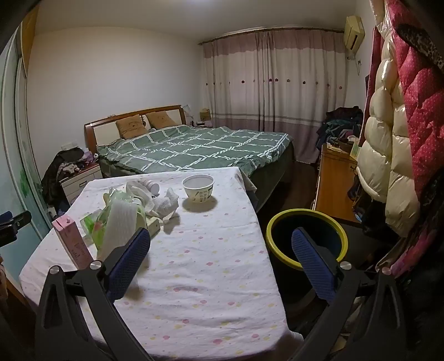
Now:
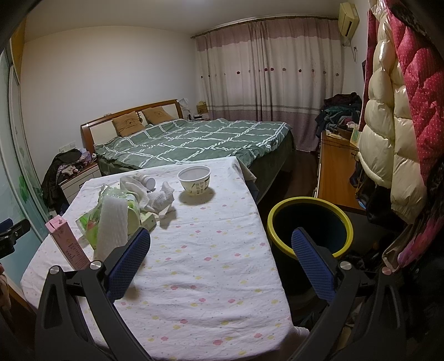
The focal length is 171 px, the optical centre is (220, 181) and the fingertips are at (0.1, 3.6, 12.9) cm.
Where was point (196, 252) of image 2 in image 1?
[199, 257]
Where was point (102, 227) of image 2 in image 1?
[109, 229]
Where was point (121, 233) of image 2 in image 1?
[128, 236]
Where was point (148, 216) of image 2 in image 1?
[153, 220]
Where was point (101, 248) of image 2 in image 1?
[106, 249]
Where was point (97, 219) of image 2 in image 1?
[105, 221]
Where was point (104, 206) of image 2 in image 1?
[113, 209]
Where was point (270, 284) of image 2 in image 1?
[267, 289]
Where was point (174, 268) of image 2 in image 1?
[177, 271]
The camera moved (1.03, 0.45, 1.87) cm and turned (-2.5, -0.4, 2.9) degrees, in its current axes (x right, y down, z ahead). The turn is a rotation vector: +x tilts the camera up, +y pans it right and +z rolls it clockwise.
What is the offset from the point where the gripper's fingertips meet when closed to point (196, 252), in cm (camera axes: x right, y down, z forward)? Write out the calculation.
Same point in image 1: (199, 257)
Lens distortion: small
Corrected for the turn = (199, 257) rotated by (2.5, 0.4, -2.9) degrees = (204, 249)
Shift in x = 204 - 196 = 8 px, too small to triangulate
Depth ~ 28.0 cm
Right of the camera ~ -4.2 cm
Down from the camera ~ 12.4 cm
From the fingertips = (right, down, depth) - fingertips = (-4.2, 12.4, 28.0) - (0.1, 3.6, 12.9) = (-4.3, 8.8, 15.1) cm
Between the fingers? no
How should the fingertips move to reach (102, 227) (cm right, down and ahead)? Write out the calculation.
Same point in image 1: (109, 229)
Lens distortion: too large to triangulate
Depth ~ 21.8 cm
Right of the camera ~ -18.9 cm
Down from the camera ~ 7.3 cm
From the fingertips = (right, down, depth) - fingertips = (-18.9, 7.3, 21.8) - (0.1, 3.6, 12.9) = (-19.0, 3.7, 8.9) cm
Between the fingers? no
